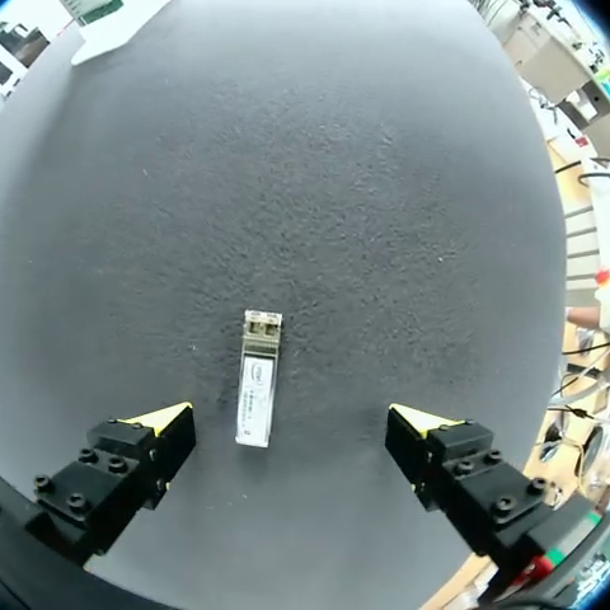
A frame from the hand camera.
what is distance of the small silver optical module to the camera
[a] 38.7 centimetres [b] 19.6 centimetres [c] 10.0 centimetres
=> c
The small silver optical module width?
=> 1.3 centimetres
